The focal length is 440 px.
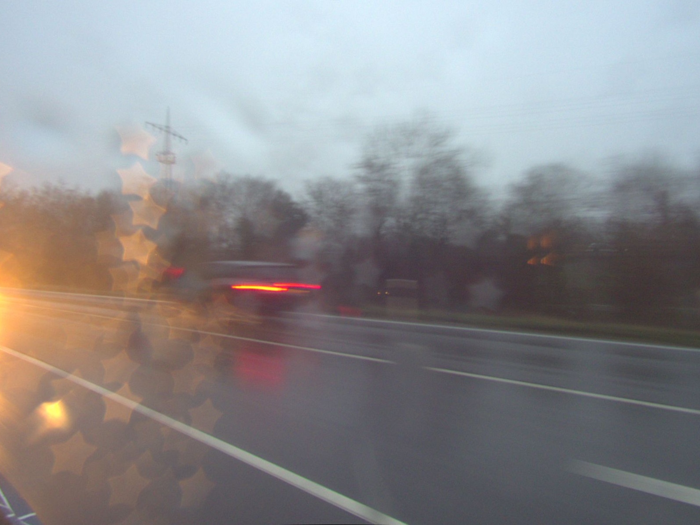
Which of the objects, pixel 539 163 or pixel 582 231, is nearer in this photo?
pixel 582 231

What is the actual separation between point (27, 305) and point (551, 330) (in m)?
18.3

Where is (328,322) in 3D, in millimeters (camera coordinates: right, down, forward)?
(-513, 1388, 10443)

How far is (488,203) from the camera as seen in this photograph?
2112 cm

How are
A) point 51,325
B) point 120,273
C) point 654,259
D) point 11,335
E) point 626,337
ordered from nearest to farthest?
point 626,337
point 11,335
point 51,325
point 654,259
point 120,273

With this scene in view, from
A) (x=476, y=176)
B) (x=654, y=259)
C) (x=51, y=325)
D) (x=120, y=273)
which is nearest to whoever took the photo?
(x=51, y=325)

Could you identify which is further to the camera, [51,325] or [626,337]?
[51,325]

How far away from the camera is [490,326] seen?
1124cm

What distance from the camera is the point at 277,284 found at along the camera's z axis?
9.60 metres

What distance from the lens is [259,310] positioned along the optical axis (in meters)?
9.88

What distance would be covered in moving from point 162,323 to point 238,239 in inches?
862

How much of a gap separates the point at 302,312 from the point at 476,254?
13.6m

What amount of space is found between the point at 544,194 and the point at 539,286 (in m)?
4.55

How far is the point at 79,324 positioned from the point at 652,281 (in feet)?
54.1

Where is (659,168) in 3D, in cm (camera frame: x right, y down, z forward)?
(1403, -415, 2022)

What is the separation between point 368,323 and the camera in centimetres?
990

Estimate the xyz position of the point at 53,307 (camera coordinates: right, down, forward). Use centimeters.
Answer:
(-1081, 159, 1563)

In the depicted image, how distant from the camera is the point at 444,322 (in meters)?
10.3

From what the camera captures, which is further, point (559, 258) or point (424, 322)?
point (559, 258)

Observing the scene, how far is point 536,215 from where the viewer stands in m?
19.6

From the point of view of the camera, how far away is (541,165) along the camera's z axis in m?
29.1

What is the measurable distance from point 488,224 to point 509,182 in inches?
279

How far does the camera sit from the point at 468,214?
815 inches
